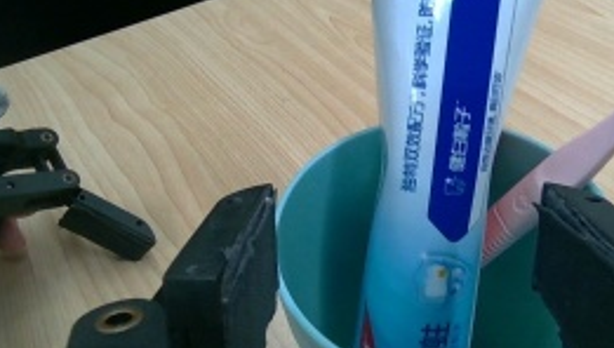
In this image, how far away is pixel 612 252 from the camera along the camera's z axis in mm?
70

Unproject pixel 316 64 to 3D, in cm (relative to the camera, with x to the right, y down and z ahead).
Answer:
(0.8, -7.9, 37.3)

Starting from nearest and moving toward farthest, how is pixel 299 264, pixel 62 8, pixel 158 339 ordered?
pixel 158 339 < pixel 299 264 < pixel 62 8

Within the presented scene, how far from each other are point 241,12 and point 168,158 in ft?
0.60

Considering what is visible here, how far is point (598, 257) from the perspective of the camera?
0.07 meters

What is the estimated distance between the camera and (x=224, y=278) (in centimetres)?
7.0

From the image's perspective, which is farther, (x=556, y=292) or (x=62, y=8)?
(x=62, y=8)

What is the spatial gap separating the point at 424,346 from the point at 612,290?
2.67 inches

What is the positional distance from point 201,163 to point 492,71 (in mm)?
225

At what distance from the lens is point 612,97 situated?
306 millimetres

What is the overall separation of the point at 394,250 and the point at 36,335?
0.19m

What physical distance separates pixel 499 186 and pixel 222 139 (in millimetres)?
203

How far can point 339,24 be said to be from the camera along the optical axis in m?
0.41

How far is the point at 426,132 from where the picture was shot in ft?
0.38

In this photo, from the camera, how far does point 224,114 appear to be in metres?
0.34

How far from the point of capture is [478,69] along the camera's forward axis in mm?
110

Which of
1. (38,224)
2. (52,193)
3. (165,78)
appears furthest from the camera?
(165,78)

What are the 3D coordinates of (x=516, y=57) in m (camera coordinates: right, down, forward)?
(0.049, -0.027, 0.115)

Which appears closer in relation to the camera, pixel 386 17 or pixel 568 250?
pixel 568 250

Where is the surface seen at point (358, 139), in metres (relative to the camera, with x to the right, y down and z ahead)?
(0.016, -0.010, 0.153)

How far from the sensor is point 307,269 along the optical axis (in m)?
0.15

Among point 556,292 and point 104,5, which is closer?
point 556,292

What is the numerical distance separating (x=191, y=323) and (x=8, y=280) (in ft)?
0.78
